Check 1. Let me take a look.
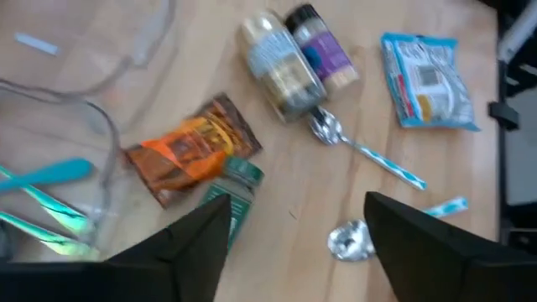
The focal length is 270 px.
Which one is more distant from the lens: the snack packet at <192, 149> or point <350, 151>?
point <350, 151>

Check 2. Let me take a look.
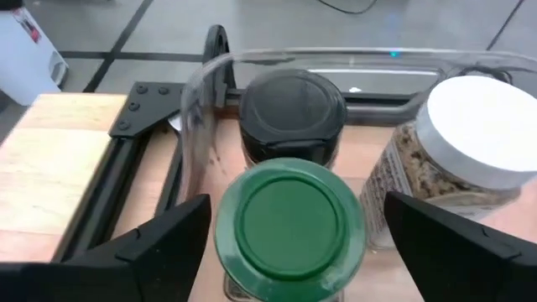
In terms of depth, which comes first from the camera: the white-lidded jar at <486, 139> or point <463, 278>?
point <463, 278>

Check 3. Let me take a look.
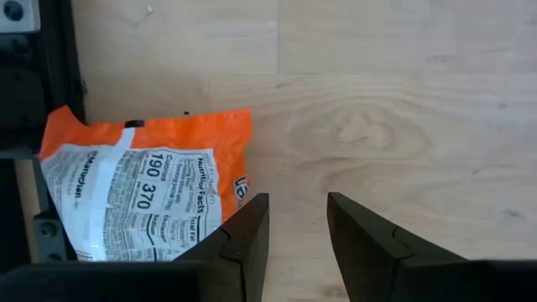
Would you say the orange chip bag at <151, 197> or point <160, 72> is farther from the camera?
point <160, 72>

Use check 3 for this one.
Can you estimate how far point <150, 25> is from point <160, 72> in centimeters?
2.7

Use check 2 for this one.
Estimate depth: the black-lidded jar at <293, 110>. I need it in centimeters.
10.6

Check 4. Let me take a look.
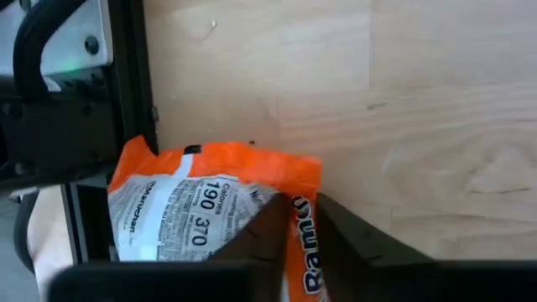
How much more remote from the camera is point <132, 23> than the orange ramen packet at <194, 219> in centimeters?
2.4

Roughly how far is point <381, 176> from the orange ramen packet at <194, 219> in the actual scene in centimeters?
8.3

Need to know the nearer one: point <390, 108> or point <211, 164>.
point <390, 108>

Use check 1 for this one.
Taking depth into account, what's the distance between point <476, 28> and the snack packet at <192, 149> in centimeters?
51.7

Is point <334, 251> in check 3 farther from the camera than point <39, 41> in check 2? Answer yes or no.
No.

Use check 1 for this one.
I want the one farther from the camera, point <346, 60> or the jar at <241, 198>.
point <346, 60>

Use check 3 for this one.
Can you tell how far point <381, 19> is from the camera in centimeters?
14.3

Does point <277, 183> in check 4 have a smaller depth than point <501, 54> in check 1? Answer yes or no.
Yes.

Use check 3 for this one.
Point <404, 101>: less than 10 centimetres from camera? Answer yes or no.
No.

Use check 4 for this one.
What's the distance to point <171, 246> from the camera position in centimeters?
11.7

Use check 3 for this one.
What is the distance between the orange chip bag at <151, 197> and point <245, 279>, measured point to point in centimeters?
8.1

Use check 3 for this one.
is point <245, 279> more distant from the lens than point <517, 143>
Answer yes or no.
No.

